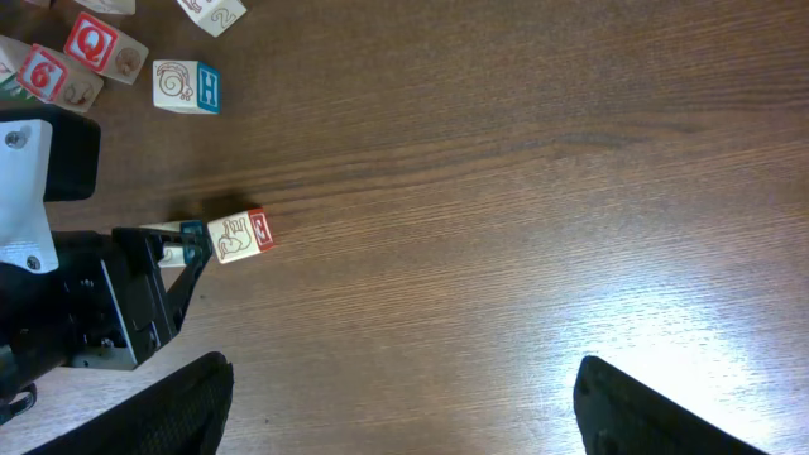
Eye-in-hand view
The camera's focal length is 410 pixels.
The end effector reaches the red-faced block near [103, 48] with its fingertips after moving 20.3 cm to the left, 6.6 cm up and 22.6 cm forward.
